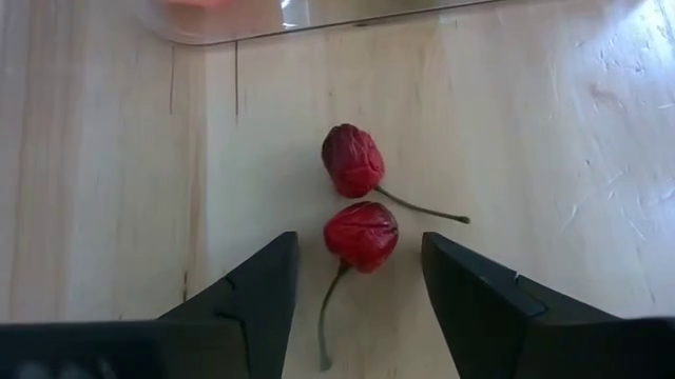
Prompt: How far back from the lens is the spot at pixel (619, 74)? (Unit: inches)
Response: 5.0 inches

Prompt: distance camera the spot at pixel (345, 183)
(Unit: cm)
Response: 10.1 centimetres

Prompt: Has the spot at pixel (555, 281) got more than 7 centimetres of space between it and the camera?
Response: Yes

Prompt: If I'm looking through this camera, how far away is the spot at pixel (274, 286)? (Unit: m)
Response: 0.074 metres

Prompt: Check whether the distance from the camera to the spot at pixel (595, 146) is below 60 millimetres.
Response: No

